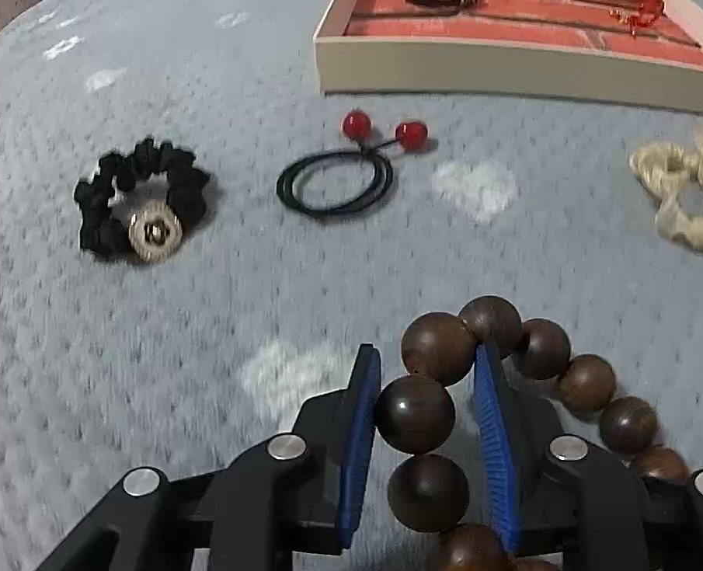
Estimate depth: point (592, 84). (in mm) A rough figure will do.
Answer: 245 mm
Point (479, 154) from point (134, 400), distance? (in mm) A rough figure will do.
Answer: 192 mm
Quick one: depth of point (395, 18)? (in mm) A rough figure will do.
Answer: 351 mm
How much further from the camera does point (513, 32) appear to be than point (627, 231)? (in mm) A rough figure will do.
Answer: 134 mm
